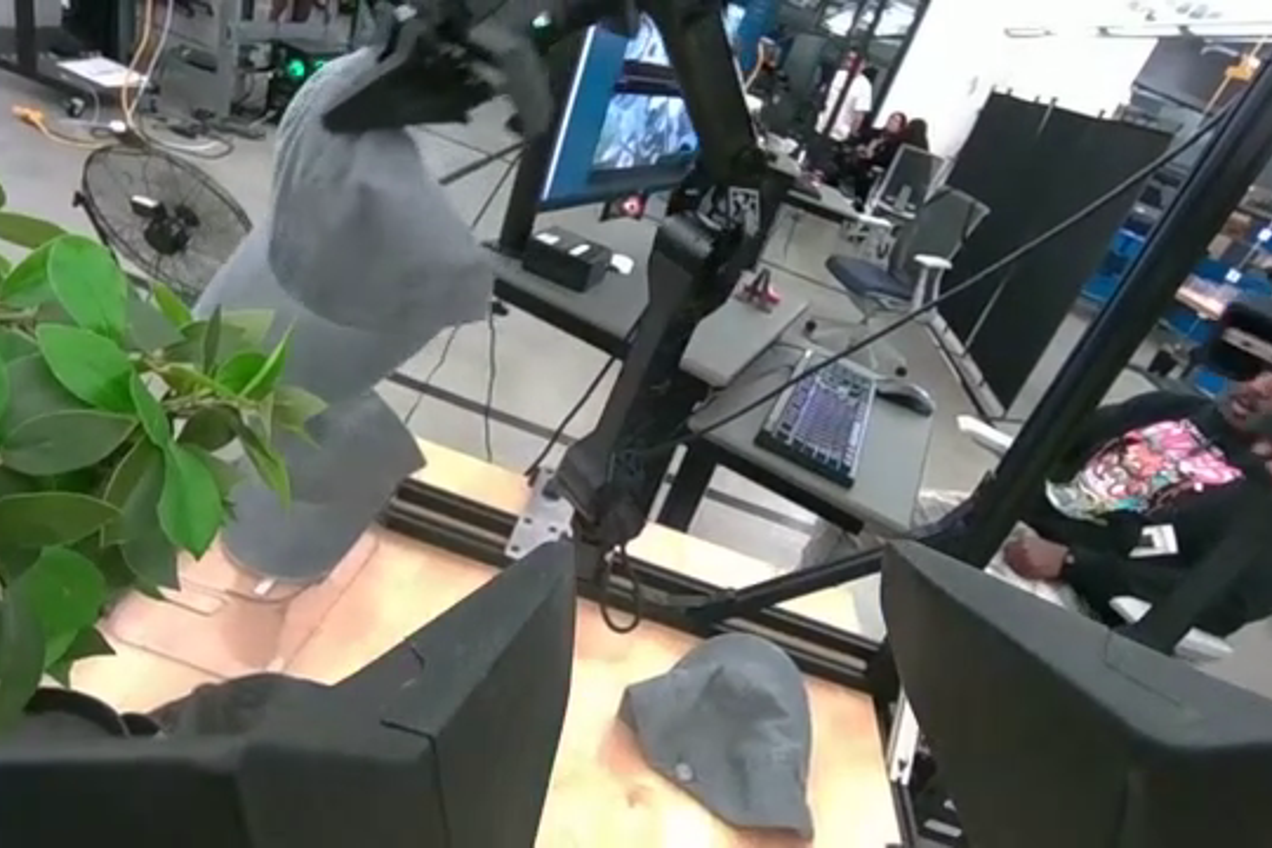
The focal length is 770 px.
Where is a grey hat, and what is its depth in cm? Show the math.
Position in the image: (719, 724)
Edges: (632, 737), (811, 734)
Span in pixels = √((811 - 632)² + (737 - 734)²) = 179 px
Physical span ≈ 17.2 cm
Distance = focal length · physical span / span in pixels = 770 · 17.2 / 179 = 74.0 cm
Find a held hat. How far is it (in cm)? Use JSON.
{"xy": [349, 236], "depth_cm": 44.4}
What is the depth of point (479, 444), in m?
2.473
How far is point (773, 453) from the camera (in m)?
1.157
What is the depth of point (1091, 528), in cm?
151.6
